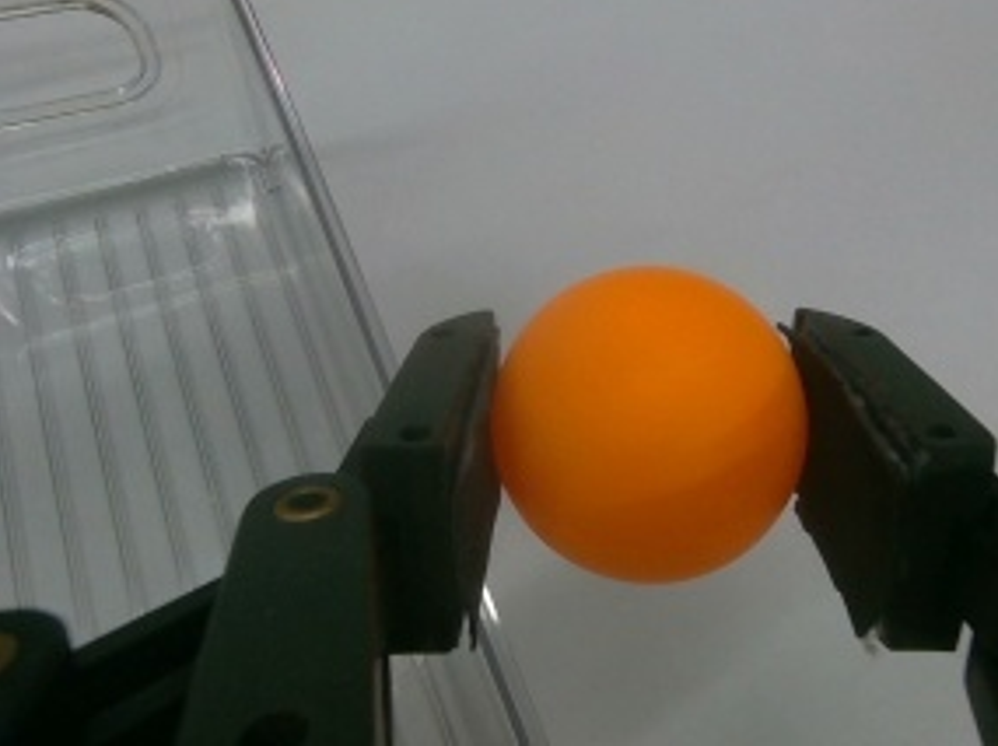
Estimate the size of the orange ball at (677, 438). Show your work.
Actual span ≈ 3.5 cm
Opposite edges: (509, 354), (788, 494)
Span in pixels = √((788 - 509)² + (494 - 354)²) = 312 px
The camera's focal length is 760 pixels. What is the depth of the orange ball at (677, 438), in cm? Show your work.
Depth = focal length · actual span / span in pixels = 760 · 3.5 / 312 = 8.5 cm
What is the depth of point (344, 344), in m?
0.199
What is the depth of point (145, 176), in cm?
21.1
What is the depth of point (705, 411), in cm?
8.0
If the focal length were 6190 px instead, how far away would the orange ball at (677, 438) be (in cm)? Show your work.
Depth = focal length · actual span / span in pixels = 6190 · 3.5 / 312 = 69.4 cm
